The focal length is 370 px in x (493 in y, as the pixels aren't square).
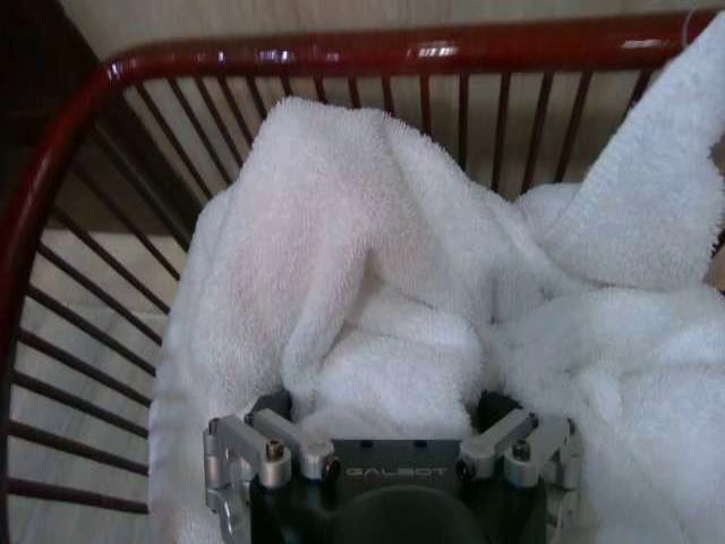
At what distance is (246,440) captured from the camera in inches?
5.30
